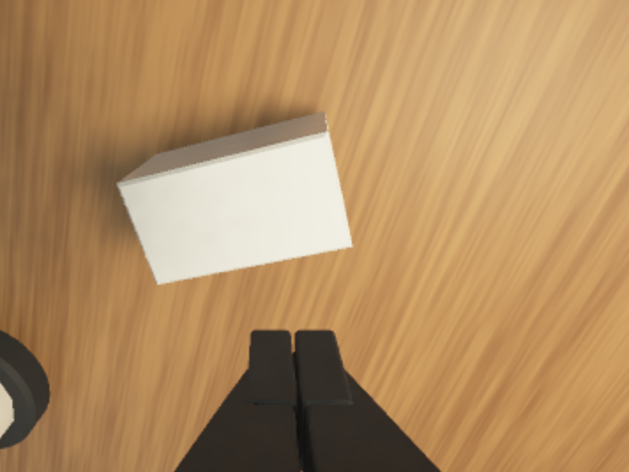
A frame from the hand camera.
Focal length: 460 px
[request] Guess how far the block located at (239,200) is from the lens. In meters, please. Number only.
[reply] 0.176
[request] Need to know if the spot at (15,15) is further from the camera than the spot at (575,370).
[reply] No
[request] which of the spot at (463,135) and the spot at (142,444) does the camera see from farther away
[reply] spot at (142,444)
